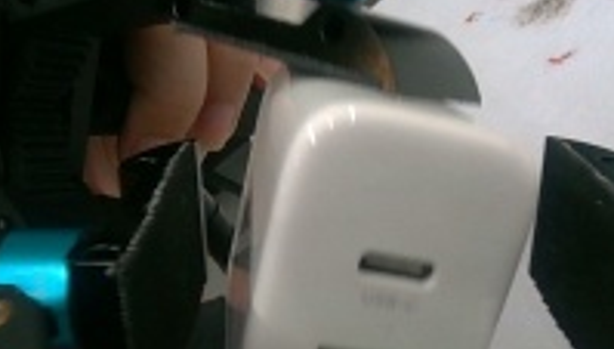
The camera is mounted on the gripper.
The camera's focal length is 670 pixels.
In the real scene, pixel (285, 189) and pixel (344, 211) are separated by 0.008 metres, point to point.
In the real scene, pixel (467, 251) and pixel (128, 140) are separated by 0.103 metres, point to point.
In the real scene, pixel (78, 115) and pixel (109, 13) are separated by 0.035 metres, point to point.
